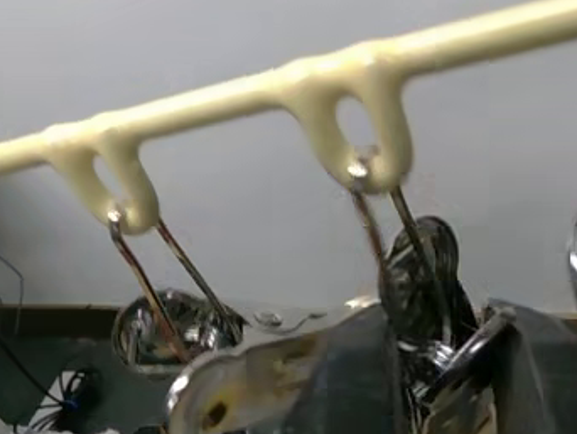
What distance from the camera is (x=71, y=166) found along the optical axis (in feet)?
0.394

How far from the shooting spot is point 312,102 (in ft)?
0.303

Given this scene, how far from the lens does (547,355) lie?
0.077 metres

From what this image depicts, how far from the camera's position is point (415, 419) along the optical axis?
0.326 ft

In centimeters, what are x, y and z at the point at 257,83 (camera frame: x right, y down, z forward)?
(-0.4, -1.9, 9.8)

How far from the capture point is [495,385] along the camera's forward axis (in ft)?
0.292

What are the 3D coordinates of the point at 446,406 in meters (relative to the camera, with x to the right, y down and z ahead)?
(0.024, 0.029, 0.098)

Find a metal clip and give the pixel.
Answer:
(424, 291)

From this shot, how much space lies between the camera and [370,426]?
0.221ft

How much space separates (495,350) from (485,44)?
0.041 meters

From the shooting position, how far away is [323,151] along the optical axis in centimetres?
9.8

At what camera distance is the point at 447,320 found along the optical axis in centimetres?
10.5
